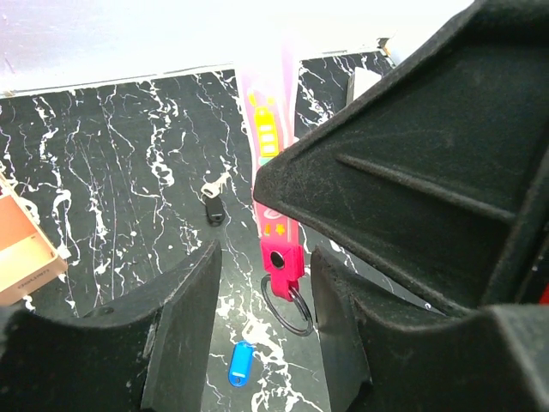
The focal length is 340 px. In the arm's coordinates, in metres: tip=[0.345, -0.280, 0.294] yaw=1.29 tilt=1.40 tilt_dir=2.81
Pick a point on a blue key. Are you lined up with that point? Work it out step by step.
Blue key: at (243, 355)
Spot straight below the gripper: (264, 250)
Gap right in the image: about 0.046 m (as if seen from straight overhead; perspective puts the point's pixel left of the landing spot)
Gap up in the image: about -0.014 m
Image right, in the arm's axes = (cos(yaw), sin(yaw)) = (cos(1.29), sin(1.29)) = (0.277, 0.961)
Image up, in the arm's axes = (-sin(yaw), cos(yaw)) = (-0.961, 0.277)
Move = gap right * image right + gap up * image up = 0.046 * (0.277, 0.961) + (-0.014) * (-0.961, 0.277) = (0.026, 0.040) m
Target = tip + move = (0.345, -0.280) + (0.026, 0.040) = (0.371, -0.240) m
Distance to move = sqrt(0.026^2 + 0.040^2) = 0.048 m
Lined up (within 0.02 m)? 0.048 >= 0.02, so no
